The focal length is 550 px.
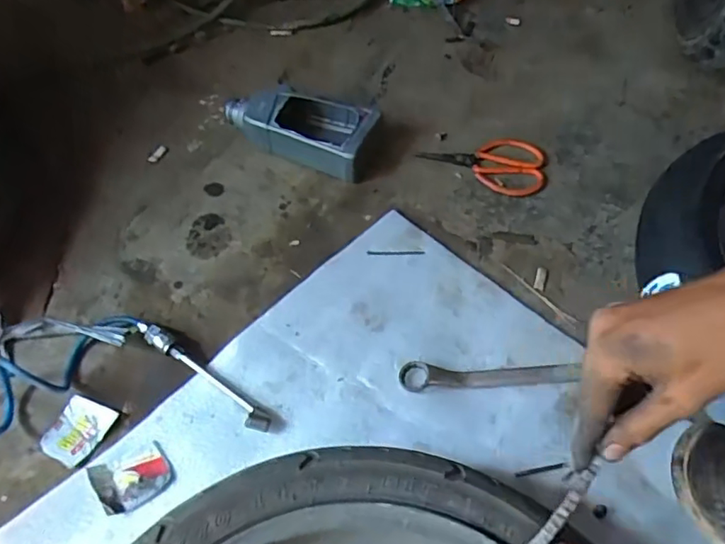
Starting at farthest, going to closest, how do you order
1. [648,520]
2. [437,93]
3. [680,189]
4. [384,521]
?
[437,93]
[680,189]
[648,520]
[384,521]

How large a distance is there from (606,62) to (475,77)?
0.807ft

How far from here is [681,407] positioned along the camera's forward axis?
338 mm

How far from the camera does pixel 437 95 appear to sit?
872 mm

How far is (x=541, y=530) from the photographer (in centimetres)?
41.0

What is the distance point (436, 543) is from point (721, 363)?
242 millimetres

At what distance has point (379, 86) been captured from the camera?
90.3cm

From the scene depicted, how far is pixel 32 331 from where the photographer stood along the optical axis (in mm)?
627

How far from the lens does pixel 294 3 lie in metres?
1.002

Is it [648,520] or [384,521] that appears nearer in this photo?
[384,521]

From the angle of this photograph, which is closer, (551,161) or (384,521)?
(384,521)

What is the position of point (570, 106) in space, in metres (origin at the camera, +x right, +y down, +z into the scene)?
(0.310, -0.246, 0.827)

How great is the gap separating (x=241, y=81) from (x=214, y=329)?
452 millimetres

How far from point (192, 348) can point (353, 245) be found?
228 mm

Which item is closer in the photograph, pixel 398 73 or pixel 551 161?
pixel 551 161

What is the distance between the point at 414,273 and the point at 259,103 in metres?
0.330

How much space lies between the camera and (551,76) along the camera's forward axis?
36.58 inches

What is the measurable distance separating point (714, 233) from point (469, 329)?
28.9 centimetres

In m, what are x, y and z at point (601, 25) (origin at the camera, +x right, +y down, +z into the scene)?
(0.411, -0.424, 0.954)

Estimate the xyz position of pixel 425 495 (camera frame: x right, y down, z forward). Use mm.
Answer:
(50, 175, 435)

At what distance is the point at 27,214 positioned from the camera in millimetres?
710

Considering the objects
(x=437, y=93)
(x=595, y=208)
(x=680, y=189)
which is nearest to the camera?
(x=680, y=189)

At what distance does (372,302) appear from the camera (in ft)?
2.171
